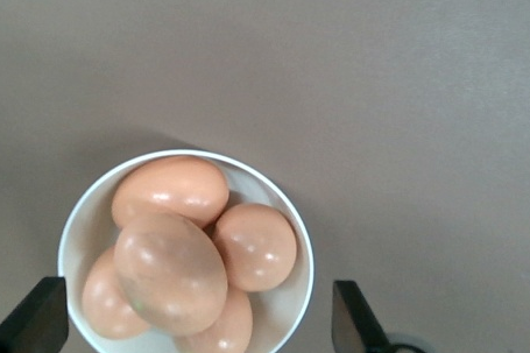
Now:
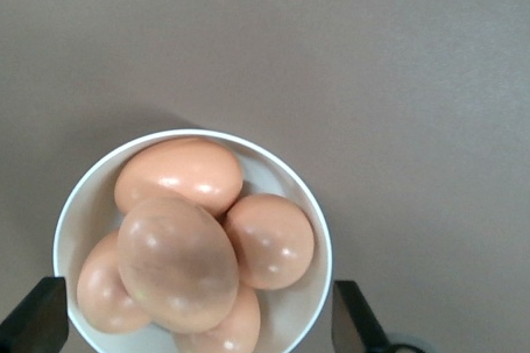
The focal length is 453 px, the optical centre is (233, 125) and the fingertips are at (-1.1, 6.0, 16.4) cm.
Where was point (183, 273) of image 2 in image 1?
[174, 282]
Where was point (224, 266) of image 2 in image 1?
[212, 273]
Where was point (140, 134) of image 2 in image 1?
[133, 155]
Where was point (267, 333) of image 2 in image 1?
[260, 331]
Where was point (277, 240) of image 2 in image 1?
[261, 246]
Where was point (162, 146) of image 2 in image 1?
[154, 164]
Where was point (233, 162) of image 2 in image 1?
[219, 176]
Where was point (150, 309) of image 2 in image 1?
[148, 316]
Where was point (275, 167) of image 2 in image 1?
[258, 179]
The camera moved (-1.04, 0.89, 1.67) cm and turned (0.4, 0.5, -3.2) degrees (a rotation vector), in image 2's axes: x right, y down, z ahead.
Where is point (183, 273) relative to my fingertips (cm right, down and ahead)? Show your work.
In image 1: (174, 282)
Lens distortion: small
Corrected for the turn = (174, 282) rotated by (-0.4, -0.5, 3.2) degrees = (161, 282)
Disparity in x = 161 - 183 = -22 px
Pixels from centre = 161 - 233 = -72 px
Depth = (focal length * move right - pixels from centre * move ahead) / disparity = (453 * (-1.04) - (-72) * 1.67) / (-22) = (-471.12 - (-120.24)) / (-22) = -350.88 / (-22) = 15.9 cm
Right of the camera = (x - centre x) * depth / focal length = (183 - 233) * 15.9 / 453 = -1.8 cm
Down from the camera = (y - centre y) * depth / focal length = (273 - 125) * 15.9 / 453 = 5.2 cm
Offset = (right, down, depth) - fingertips = (-1.8, 5.2, 15.9) - (-1.1, 6.0, 16.4) = (-0.7, -0.8, -0.5) cm
Is that point where the fingertips would close? yes
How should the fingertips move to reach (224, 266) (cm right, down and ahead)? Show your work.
In image 1: (212, 273)
Lens distortion: small
Corrected for the turn = (212, 273) rotated by (-0.4, -0.5, 3.2) degrees = (200, 275)
Disparity in x = 200 - 224 = -24 px
Pixels from centre = 200 - 233 = -33 px
Depth = (focal length * move right - pixels from centre * move ahead) / disparity = (453 * (-1.04) - (-33) * 1.67) / (-24) = (-471.12 - (-55.11)) / (-24) = -416.01 / (-24) = 17.3 cm
Right of the camera = (x - centre x) * depth / focal length = (224 - 233) * 17.3 / 453 = -0.3 cm
Down from the camera = (y - centre y) * depth / focal length = (266 - 125) * 17.3 / 453 = 5.4 cm
Offset = (right, down, depth) - fingertips = (-0.3, 5.4, 17.3) - (-1.1, 6.0, 16.4) = (0.8, -0.6, 0.9) cm
Is that point where the fingertips would close? maybe
